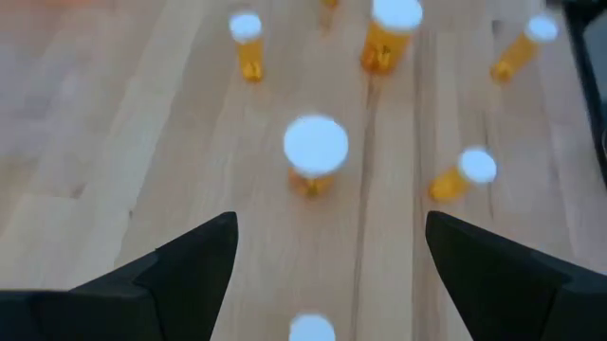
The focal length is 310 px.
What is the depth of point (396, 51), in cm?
29.2
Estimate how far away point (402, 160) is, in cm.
28.4
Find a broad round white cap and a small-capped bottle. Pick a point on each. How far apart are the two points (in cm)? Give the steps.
Broad round white cap: at (477, 165), depth ≈ 21.9 cm
Small-capped bottle: at (541, 32), depth ≈ 27.3 cm
Gap across the image ≈ 15.0 cm
Depth gap = 27.3 - 21.9 = 5.4 cm
Straight-line distance = sqrt(gap across the image^2 + depth gap^2) = sqrt(15.0^2 + 5.4^2) = 15.9 cm
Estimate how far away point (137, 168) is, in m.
0.267
